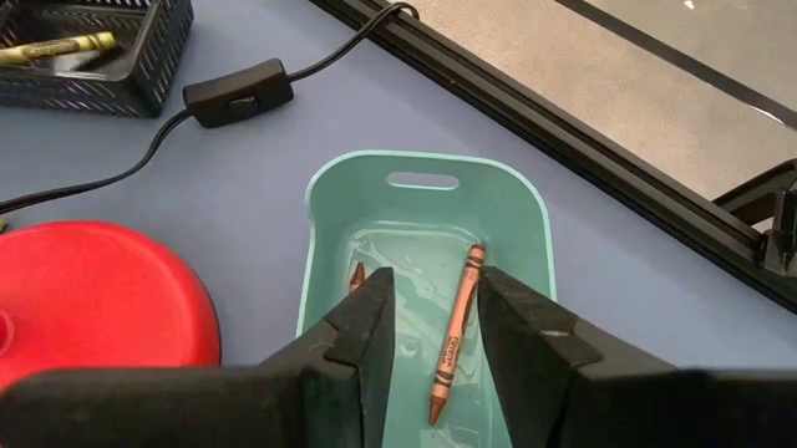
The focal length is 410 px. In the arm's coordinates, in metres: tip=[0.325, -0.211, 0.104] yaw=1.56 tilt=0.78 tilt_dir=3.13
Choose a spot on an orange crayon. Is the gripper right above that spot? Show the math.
Orange crayon: pixel (453, 331)
Where the gripper would land: (419, 345)
Offset right in the image ≈ 0.017 m
Offset up in the image ≈ 0.006 m
Image right, in the arm's axes = (cos(yaw), sin(yaw)) = (cos(1.56), sin(1.56)) = (0.011, 1.000)
Image up, in the arm's axes = (-sin(yaw), cos(yaw)) = (-1.000, 0.011)
Move = offset right × image right + offset up × image up = 0.017 × (0.011, 1.000) + 0.006 × (-1.000, 0.011) = (-0.006, 0.017) m
Target = tip + move = (0.325, -0.211) + (-0.006, 0.017) = (0.319, -0.194) m
Length of the move = √((-0.006)² + 0.017²) = 0.018 m
Lined up (within 0.02 m)? 0.018 < 0.02, so yes
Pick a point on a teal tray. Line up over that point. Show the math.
Teal tray: pixel (517, 205)
Where the gripper would land: (419, 345)
Offset right in the image ≈ 0.043 m
Offset up in the image ≈ 0.056 m
Image right, in the arm's axes = (cos(yaw), sin(yaw)) = (cos(1.56), sin(1.56)) = (0.011, 1.000)
Image up, in the arm's axes = (-sin(yaw), cos(yaw)) = (-1.000, 0.011)
Move = offset right × image right + offset up × image up = 0.043 × (0.011, 1.000) + 0.056 × (-1.000, 0.011) = (-0.056, 0.044) m
Target = tip + move = (0.325, -0.211) + (-0.056, 0.044) = (0.269, -0.167) m
Length of the move = √((-0.056)² + 0.044²) = 0.071 m
Lined up to begin with (within 0.02 m)? 0.071 ≥ 0.02, so no
